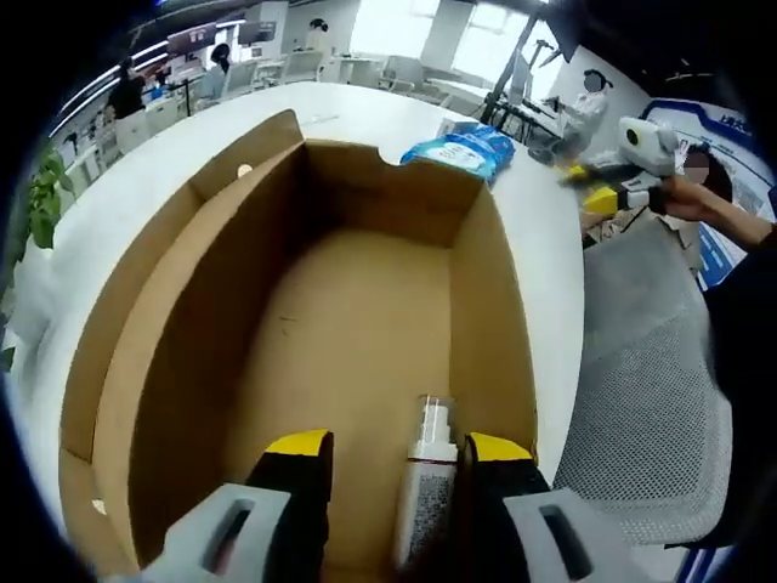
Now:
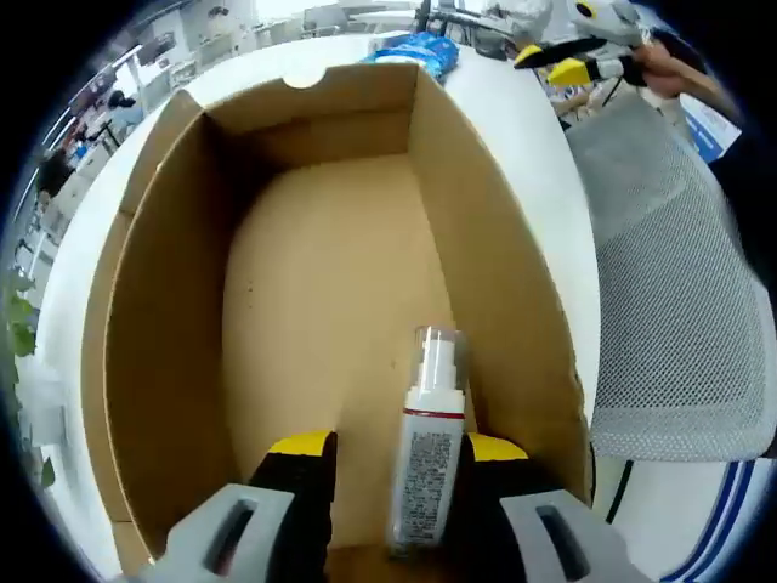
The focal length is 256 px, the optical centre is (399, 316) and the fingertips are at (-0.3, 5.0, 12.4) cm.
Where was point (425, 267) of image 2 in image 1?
[437, 352]
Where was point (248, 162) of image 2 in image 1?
[322, 203]
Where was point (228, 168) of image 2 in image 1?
[306, 202]
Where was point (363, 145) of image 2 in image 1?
[418, 229]
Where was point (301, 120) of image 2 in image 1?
[380, 190]
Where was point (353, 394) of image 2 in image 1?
[355, 433]
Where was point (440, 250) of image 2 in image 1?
[453, 342]
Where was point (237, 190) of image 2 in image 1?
[305, 223]
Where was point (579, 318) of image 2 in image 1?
[548, 420]
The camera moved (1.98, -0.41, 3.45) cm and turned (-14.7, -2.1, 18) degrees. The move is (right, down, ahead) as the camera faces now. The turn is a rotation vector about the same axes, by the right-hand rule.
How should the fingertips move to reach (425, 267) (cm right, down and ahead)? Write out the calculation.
Match in image 1: (437, 352)
Lens distortion: small
Without the rotation = (437, 352) rotated by (14.7, 2.1, -18) degrees = (446, 272)
Parallax in x = 446 - 425 = 21 px
Pixels from centre = 446 - 399 = 47 px
Depth = (focal length * move right - pixels from centre * move ahead) / parallax = (256 * 1.98 - 47 * 3.45) / 21 = (506.88 - 162.15) / 21 = 344.73 / 21 = 16.4 cm
Right of the camera = (x - centre x) * depth / focal length = (425 - 399) * 16.4 / 256 = 1.7 cm
Down from the camera = (y - centre y) * depth / focal length = (267 - 316) * 16.4 / 256 = -3.1 cm
From the fingertips = (right, down, depth) - fingertips = (1.7, -3.1, 16.4) - (-0.3, 5.0, 12.4) = (2.0, -8.1, 4.0) cm
Between the fingers? no
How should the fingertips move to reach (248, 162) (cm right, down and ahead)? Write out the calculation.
Match in image 1: (322, 203)
Lens distortion: too large to triangulate
Estimated depth ~ 15.0 cm
Right of the camera ~ -12.1 cm
Down from the camera ~ -12.3 cm
From the fingertips = (right, down, depth) - fingertips = (-12.1, -12.3, 15.0) - (-0.3, 5.0, 12.4) = (-11.8, -17.3, 2.6) cm
Between the fingers? no
